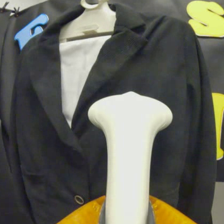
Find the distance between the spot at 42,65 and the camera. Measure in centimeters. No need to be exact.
32 cm
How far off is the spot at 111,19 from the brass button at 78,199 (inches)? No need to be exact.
17 in
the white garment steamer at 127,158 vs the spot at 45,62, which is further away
the spot at 45,62
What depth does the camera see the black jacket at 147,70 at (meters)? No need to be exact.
0.26 m
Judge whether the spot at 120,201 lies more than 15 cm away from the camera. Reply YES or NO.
NO
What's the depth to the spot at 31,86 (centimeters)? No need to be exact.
32 cm
